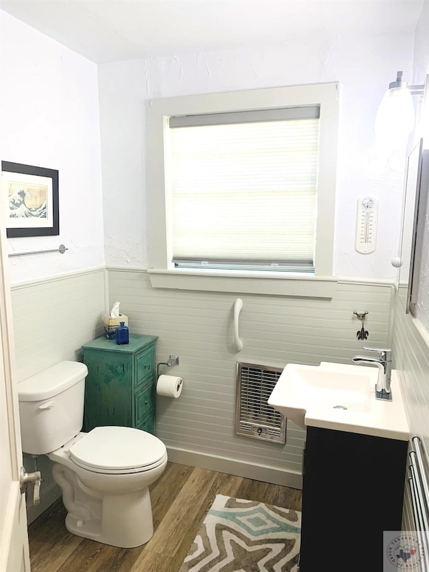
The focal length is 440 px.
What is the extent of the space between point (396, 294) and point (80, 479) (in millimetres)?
1728

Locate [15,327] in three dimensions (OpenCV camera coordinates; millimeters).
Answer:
(-928, 194, 2064)

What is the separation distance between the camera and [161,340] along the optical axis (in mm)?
2725

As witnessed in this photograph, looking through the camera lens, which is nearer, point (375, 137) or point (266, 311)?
point (375, 137)

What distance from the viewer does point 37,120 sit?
216cm

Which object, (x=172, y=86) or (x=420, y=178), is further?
(x=172, y=86)

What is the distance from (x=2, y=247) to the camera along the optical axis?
922 mm

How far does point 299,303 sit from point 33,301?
4.52 ft

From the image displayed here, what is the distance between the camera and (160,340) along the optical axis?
2.73 m

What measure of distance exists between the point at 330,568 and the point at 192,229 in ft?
5.79

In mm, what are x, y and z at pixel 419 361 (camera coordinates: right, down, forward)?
(587, 217, 1267)

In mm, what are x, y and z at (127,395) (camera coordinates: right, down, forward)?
(-486, 615, 2473)

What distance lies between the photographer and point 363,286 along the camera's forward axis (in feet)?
7.48

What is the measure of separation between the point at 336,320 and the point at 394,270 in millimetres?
391

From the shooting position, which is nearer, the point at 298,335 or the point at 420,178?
the point at 420,178

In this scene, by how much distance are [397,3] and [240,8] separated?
643 mm

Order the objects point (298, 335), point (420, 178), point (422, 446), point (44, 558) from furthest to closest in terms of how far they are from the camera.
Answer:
point (298, 335) → point (44, 558) → point (420, 178) → point (422, 446)

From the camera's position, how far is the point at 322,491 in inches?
61.1

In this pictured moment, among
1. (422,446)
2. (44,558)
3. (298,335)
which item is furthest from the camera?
(298,335)

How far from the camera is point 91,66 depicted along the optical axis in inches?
101

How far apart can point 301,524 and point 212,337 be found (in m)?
1.21

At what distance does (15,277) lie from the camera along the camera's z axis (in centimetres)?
208

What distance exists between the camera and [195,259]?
103 inches
